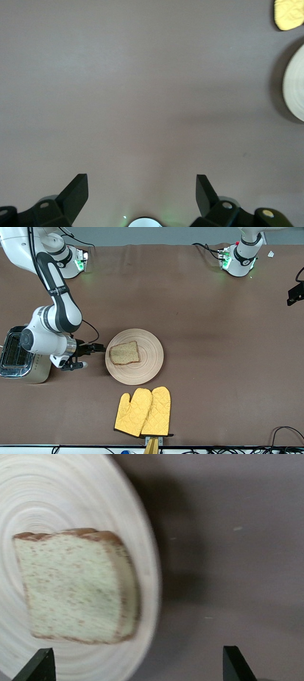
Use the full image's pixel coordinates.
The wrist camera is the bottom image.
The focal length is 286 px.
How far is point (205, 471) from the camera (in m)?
0.233
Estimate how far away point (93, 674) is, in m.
0.292
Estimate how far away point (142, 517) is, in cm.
22.4
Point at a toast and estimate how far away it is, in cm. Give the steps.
Location: (75, 587)
Opposite edges: (73, 528), (82, 643)
Apparent span = √((82 - 73)² + (643 - 528)²) = 115 px
Physical span ≈ 11.2 cm
Distance = focal length · physical span / apparent span = 286 · 11.2 / 115 = 27.9 cm
